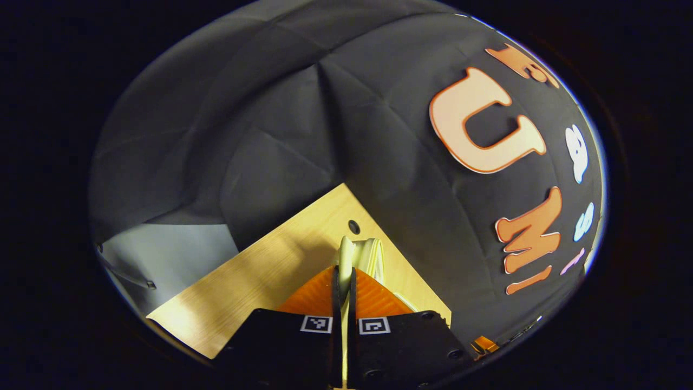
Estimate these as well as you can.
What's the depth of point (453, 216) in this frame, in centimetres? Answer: Looks like 53.4 centimetres.
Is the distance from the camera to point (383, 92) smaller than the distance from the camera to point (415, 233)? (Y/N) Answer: Y
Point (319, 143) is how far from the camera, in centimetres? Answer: Around 65.7 centimetres.
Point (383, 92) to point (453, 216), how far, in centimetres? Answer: Roughly 53.9 centimetres in a straight line.
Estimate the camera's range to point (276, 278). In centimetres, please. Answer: It's about 29.7 centimetres away.
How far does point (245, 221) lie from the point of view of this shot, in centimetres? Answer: Point (245, 221) sits about 85.5 centimetres away.
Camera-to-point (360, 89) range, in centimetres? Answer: 47.5 centimetres from the camera.
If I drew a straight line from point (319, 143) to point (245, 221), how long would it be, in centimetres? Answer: They're about 63.8 centimetres apart.
